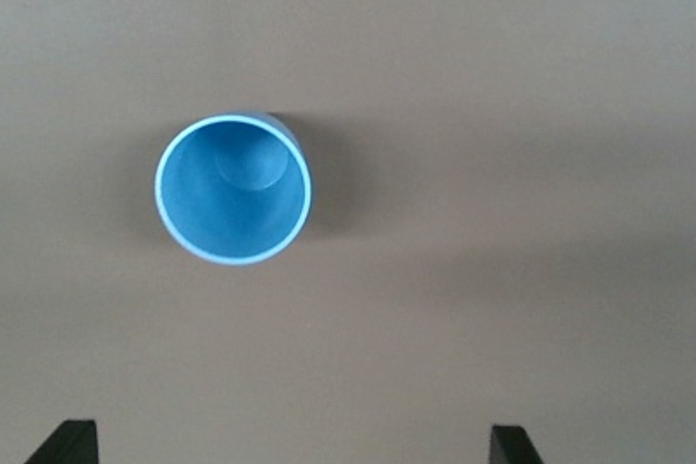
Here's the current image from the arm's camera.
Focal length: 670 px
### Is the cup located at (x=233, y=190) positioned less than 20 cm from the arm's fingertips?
No

